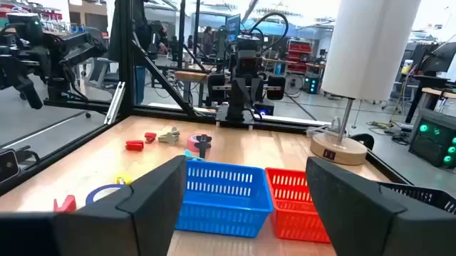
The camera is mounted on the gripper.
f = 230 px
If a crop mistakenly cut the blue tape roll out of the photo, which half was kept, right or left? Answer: Right
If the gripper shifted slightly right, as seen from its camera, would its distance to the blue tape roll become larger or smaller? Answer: Larger
